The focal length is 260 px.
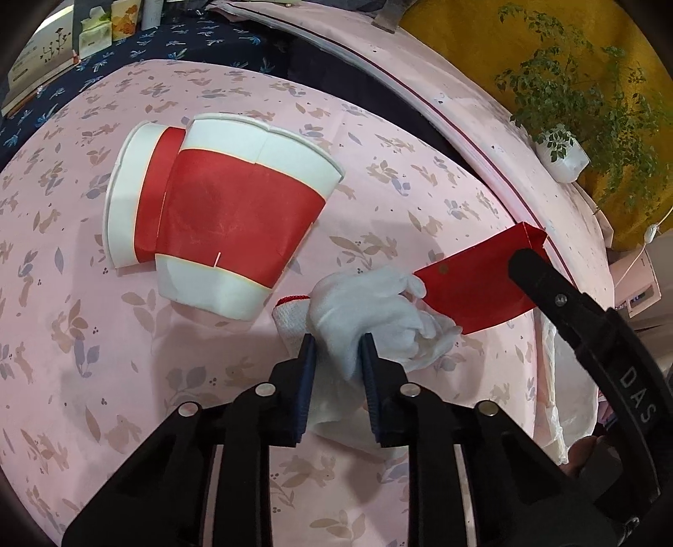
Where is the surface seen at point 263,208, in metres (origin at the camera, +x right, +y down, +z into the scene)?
(-0.031, -0.027, 0.104)

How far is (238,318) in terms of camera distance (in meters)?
0.10

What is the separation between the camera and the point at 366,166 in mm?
221

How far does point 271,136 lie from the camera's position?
10.4cm

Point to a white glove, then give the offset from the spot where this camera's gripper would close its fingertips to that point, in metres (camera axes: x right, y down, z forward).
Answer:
(370,312), offset (0.015, -0.017, -0.014)

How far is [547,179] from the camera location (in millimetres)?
436

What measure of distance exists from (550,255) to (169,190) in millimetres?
441

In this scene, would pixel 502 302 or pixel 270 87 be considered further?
pixel 270 87

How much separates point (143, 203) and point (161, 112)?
0.16 m

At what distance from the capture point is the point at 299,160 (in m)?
0.11

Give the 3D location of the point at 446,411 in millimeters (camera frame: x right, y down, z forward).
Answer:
(32, 41, 64)

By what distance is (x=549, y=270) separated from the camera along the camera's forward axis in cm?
8.9

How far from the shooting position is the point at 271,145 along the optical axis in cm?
10.4

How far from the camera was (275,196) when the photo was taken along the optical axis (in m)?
0.11

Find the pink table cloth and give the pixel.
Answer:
(84, 358)

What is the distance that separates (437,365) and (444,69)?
2.539 ft

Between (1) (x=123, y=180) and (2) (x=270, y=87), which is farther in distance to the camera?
(2) (x=270, y=87)

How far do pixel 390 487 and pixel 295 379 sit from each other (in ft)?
0.35

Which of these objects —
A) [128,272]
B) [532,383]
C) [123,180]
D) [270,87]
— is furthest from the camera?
[270,87]
